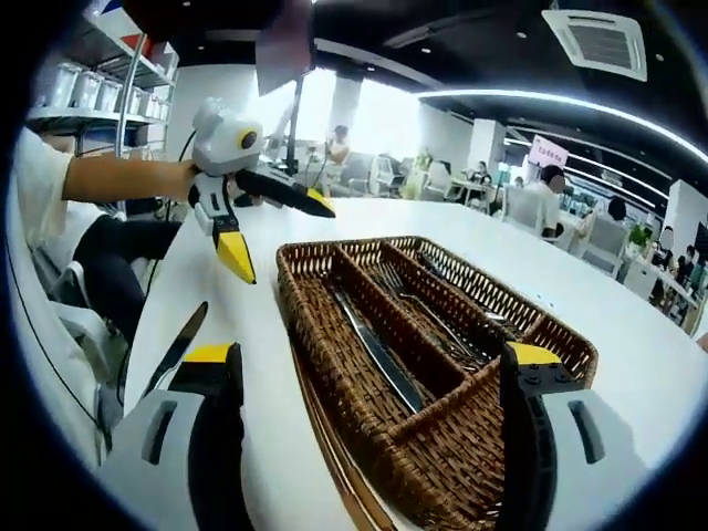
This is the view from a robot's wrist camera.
* **deeper of the dark-handled knife at (177, 345) and the thin brown stick at (332, 443):** The dark-handled knife
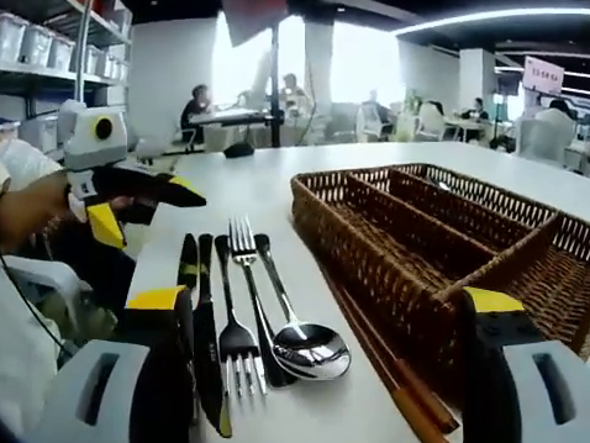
* **deeper of the spot at pixel (256, 80) and the knife at (206, 337):** The spot at pixel (256, 80)
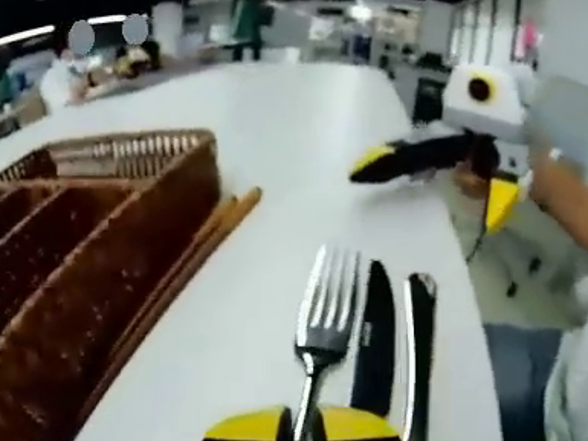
* **deeper of the white table at (271, 153) and the brown wicker tray at (28, 337):** The white table
